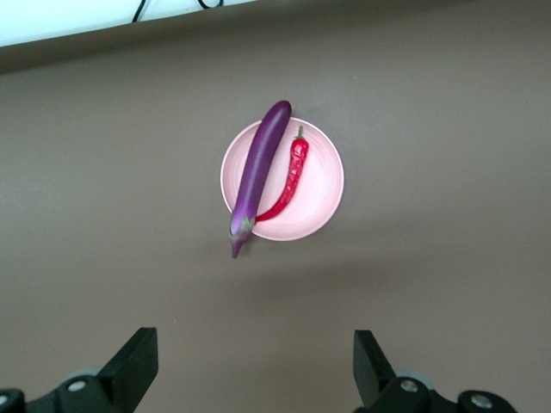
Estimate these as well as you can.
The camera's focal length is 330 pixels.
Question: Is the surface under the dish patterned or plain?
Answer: It is a plain, smooth grey-brown surface.

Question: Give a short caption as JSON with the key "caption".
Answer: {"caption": "An eggplant and a red chili pepper on a pink plate, seen from above by a gripper camera"}

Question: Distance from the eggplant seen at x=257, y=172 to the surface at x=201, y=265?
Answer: 20.1cm

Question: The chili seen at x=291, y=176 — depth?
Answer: 53.2cm

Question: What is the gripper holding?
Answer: Nothing; it's open and empty

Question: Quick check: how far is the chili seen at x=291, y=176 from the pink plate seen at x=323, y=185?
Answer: 5.5cm

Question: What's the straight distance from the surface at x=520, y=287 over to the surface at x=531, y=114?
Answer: 27.9cm

